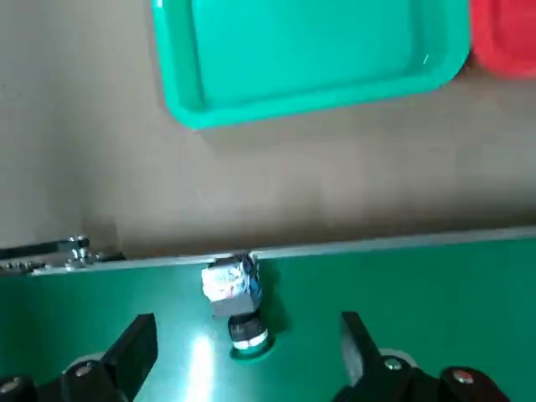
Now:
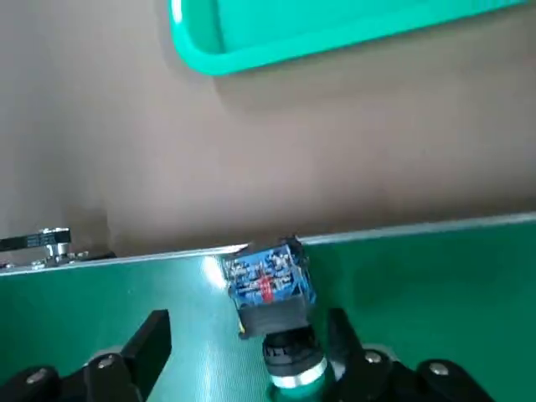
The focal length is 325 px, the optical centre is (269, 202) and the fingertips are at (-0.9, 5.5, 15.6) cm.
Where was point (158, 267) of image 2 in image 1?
[157, 271]
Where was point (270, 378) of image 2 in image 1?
[232, 342]
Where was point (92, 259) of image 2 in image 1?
[107, 260]
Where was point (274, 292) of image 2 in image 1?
[232, 292]
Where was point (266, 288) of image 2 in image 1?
[228, 289]
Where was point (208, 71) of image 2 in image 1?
[195, 126]
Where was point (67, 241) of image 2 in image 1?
[87, 246]
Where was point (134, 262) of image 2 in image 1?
[138, 267]
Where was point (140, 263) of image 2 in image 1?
[143, 268]
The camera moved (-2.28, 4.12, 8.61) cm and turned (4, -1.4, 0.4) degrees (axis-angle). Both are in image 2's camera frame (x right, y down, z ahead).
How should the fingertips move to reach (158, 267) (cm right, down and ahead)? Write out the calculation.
Same point in image 1: (157, 271)
Lens distortion: small
Corrected for the turn = (157, 271) rotated by (-4, 1.4, -0.4) degrees = (165, 295)
Parallax in y = 295 - 267 = 28 px
Pixels from centre = 295 - 202 = 93 px
Depth = (focal length × move down - pixels from centre × move ahead) / parallax = (325 × 4.12 - 93 × 8.61) / 28 = (1339 - 800.73) / 28 = 538.27 / 28 = 19.2 cm
Right of the camera = (x - centre x) × depth / focal length = (158 - 269) × 19.2 / 325 = -6.6 cm
Down from the camera = (y - centre y) × depth / focal length = (267 - 202) × 19.2 / 325 = 3.8 cm
Offset = (right, down, depth) - fingertips = (-6.6, 3.8, 19.2) - (-0.9, 5.5, 15.6) = (-5.7, -1.7, 3.6) cm
Between the fingers? no
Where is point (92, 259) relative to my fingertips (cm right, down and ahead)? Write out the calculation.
Same point in image 1: (107, 260)
Lens distortion: small
Corrected for the turn = (107, 260) rotated by (-4, 1.4, -0.4) degrees = (115, 284)
Parallax in y = 284 - 259 = 25 px
Pixels from centre = 284 - 202 = 82 px
Depth = (focal length × move down - pixels from centre × move ahead) / parallax = (325 × 4.12 - 82 × 8.61) / 25 = (1339 - 706.02) / 25 = 632.98 / 25 = 25.3 cm
Right of the camera = (x - centre x) × depth / focal length = (92 - 269) × 25.3 / 325 = -13.8 cm
Down from the camera = (y - centre y) × depth / focal length = (259 - 202) × 25.3 / 325 = 4.4 cm
Offset = (right, down, depth) - fingertips = (-13.8, 4.4, 25.3) - (-0.9, 5.5, 15.6) = (-12.9, -1.1, 9.7) cm
Between the fingers? no
